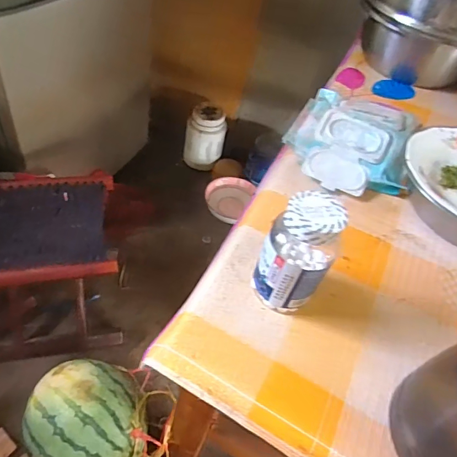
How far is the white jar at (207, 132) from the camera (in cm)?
126.3
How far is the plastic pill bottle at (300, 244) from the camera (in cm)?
37.9
